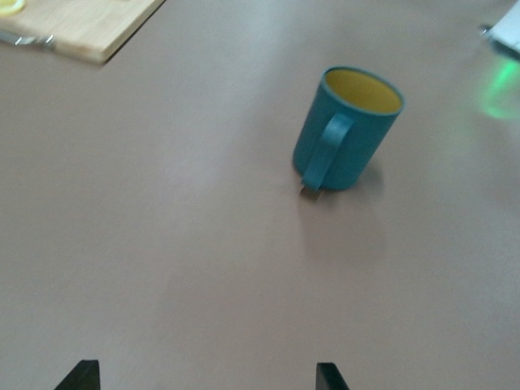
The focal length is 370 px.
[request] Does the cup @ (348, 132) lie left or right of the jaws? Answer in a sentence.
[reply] The cup @ (348, 132) is positioned to the gripper's right.
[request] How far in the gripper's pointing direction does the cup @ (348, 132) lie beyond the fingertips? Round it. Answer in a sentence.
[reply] Along where the gripper points, the separation between its tips and the cup @ (348, 132) is 0.17 metres.
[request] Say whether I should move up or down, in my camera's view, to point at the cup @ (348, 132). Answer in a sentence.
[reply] Seen from the hand camera, aiming at the cup @ (348, 132) calls for a shift up.
